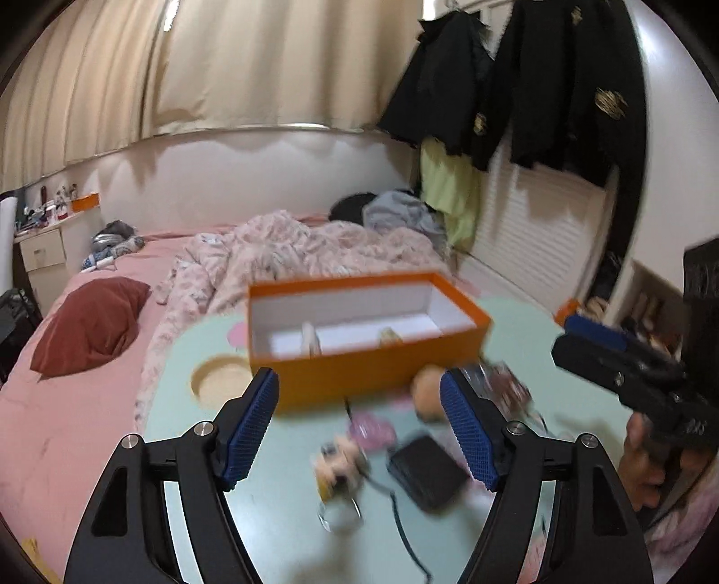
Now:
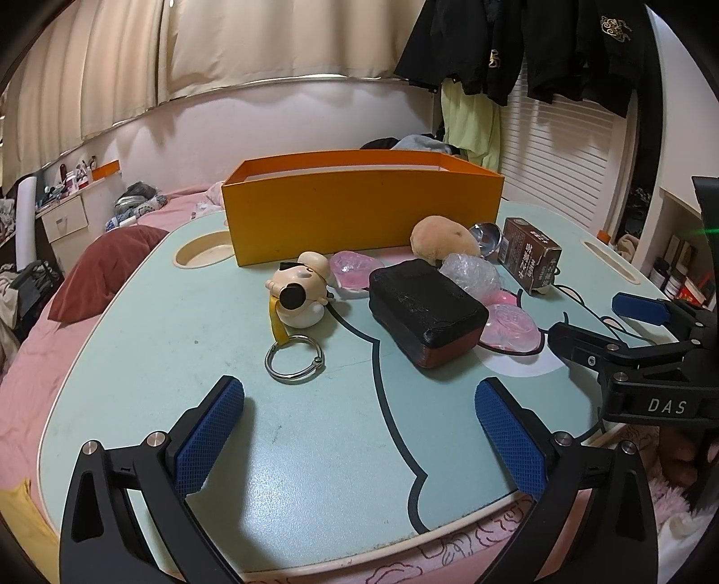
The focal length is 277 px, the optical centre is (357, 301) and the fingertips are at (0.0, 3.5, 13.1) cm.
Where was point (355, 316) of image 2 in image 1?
[376, 474]
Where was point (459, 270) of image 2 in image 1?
[452, 443]
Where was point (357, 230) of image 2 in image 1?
[368, 385]
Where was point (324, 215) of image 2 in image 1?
[342, 379]
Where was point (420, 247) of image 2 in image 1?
[421, 409]
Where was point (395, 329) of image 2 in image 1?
[409, 493]
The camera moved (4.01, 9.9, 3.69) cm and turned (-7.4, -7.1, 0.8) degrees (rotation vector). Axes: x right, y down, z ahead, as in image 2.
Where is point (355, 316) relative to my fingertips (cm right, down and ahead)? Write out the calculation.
Match in image 1: (376, 474)
Lens distortion: too large to triangulate
Depth by eye ≈ 15.8 cm
Right of the camera = (x − centre x) × depth ÷ focal length = (355 − 357) × 15.8 ÷ 277 = -0.1 cm
Down from the camera = (y − centre y) × depth ÷ focal length = (316 − 301) × 15.8 ÷ 277 = 0.9 cm
Offset = (right, down, depth) − fingertips = (-0.1, 0.9, 15.8) − (0.0, 3.5, 13.1) = (-0.1, -2.6, 2.7) cm
Between the fingers? no
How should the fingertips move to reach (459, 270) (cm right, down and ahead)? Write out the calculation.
Match in image 1: (452, 443)
Lens distortion: too large to triangulate
Depth by eye ≈ 14.4 cm
Right of the camera ≈ 5.6 cm
Down from the camera ≈ -1.7 cm
Offset = (right, down, depth) − fingertips = (5.6, -1.7, 14.4) − (0.0, 3.5, 13.1) = (5.6, -5.2, 1.3) cm
Between the fingers? no
